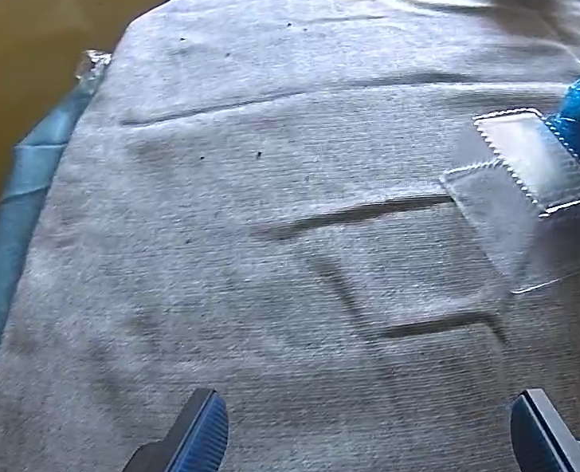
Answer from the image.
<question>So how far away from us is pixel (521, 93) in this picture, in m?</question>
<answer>Roughly 0.296 m from the viewpoint.</answer>
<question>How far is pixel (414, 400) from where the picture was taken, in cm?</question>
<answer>Its depth is about 18.1 cm.</answer>
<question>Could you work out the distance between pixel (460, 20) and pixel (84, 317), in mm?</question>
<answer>Around 362 mm, point to point.</answer>
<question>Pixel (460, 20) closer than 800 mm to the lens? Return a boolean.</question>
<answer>true</answer>
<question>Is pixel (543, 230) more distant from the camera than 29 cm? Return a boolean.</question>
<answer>false</answer>
